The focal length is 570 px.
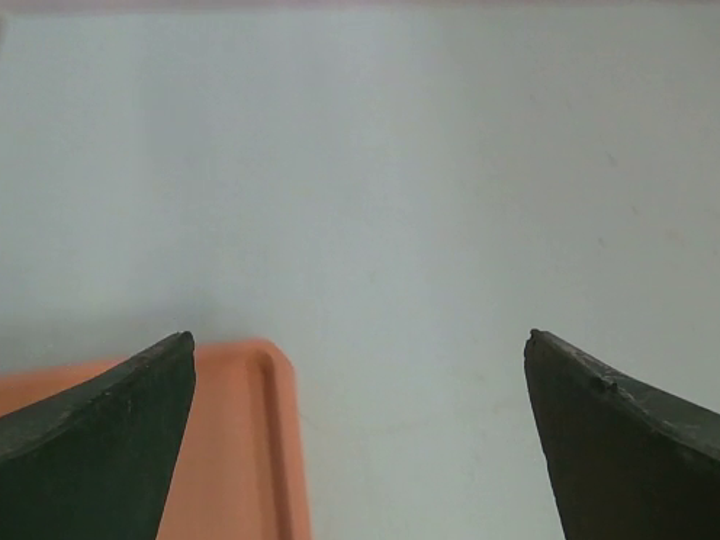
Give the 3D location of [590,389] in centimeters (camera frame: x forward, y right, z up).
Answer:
(10.6, 4.3, -2.3)

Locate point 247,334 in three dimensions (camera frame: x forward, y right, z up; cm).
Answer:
(39.1, -7.7, -4.4)

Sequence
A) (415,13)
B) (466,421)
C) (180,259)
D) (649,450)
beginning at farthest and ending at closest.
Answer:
(415,13) → (180,259) → (466,421) → (649,450)

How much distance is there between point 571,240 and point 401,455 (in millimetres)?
216

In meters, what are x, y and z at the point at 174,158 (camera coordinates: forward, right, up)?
(0.450, -0.146, 0.088)

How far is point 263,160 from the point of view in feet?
1.495

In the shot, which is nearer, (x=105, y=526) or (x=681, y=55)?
(x=105, y=526)

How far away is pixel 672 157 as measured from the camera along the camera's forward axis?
491 mm

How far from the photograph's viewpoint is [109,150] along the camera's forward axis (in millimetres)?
449

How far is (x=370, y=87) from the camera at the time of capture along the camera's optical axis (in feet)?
1.634

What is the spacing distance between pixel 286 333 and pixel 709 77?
1.554 feet

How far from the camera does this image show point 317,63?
1.658ft

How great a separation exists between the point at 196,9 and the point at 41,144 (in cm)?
19.3

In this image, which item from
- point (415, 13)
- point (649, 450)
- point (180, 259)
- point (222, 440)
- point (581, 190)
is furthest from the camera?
point (415, 13)

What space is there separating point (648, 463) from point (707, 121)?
0.537 metres

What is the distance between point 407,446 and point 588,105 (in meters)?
0.349

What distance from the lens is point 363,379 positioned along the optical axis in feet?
1.255

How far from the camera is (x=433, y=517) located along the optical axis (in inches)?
13.67

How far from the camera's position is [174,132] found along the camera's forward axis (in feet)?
1.511

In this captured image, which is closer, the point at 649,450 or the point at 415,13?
the point at 649,450

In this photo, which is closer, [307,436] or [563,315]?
[307,436]

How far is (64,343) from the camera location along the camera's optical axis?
1.241 ft

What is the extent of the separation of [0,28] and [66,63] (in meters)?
0.075
